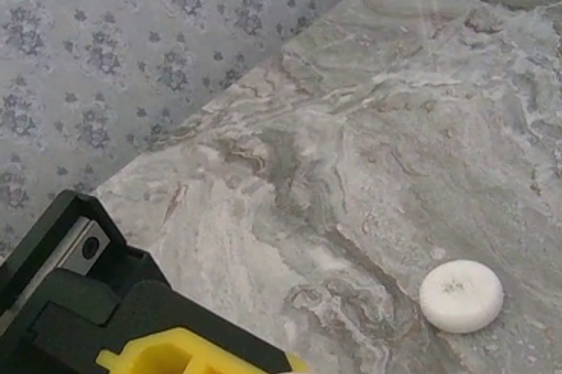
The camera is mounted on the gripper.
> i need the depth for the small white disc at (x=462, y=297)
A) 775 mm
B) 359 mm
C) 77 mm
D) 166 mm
B) 359 mm
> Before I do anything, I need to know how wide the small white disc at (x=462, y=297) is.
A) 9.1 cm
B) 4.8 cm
B) 4.8 cm
